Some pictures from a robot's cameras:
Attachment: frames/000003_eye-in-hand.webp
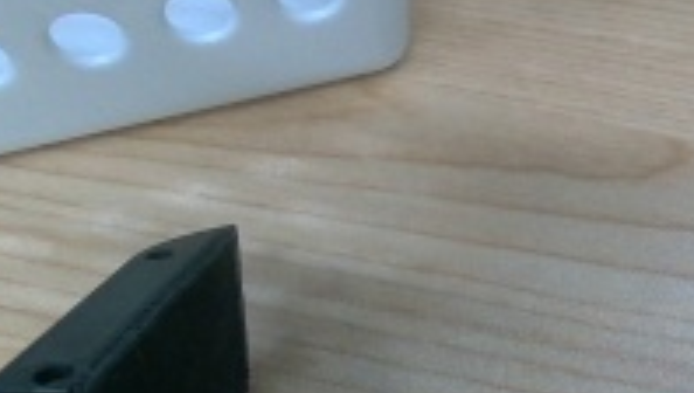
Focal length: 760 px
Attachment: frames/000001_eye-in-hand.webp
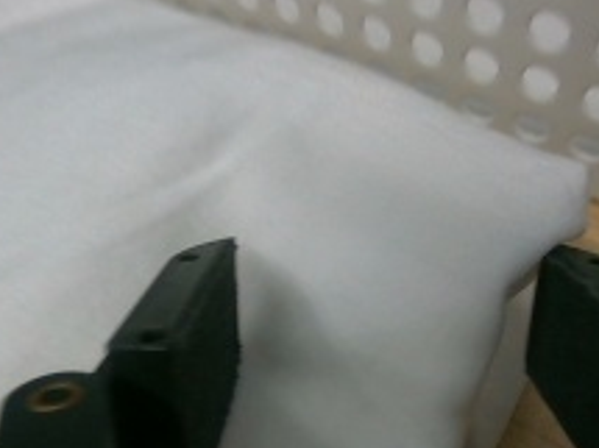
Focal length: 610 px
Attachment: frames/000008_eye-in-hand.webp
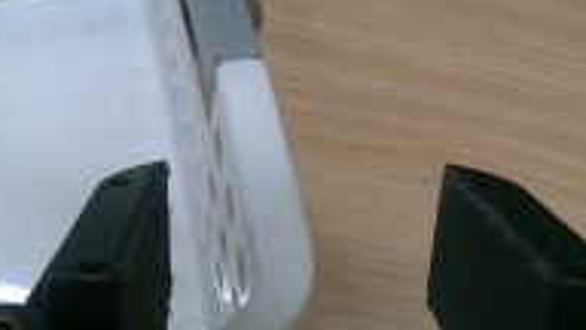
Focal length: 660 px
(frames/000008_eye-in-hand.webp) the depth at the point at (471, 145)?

~9.6 inches

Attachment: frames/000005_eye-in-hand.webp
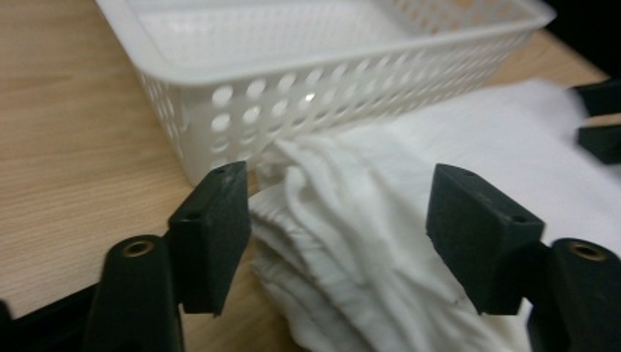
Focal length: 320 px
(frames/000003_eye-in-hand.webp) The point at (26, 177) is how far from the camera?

~5.0 inches

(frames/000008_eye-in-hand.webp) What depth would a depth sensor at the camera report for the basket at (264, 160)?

~5.1 inches

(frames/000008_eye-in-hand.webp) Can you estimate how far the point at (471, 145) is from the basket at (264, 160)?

~5.2 inches

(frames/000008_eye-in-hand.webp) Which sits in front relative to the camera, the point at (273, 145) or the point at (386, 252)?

the point at (273, 145)

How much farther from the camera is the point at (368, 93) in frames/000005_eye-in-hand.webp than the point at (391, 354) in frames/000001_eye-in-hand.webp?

3.5 inches

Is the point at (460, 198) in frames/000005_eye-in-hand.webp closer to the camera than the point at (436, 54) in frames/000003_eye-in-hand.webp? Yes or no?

yes

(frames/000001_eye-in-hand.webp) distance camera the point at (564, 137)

~5.9 inches

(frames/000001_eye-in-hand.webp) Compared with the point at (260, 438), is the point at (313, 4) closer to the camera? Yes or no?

no

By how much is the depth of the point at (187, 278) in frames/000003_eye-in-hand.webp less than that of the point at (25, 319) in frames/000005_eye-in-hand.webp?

1.6 inches

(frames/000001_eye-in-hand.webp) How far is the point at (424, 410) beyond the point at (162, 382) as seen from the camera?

~0.9 inches

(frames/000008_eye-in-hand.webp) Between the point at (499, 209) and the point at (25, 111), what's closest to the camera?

the point at (499, 209)

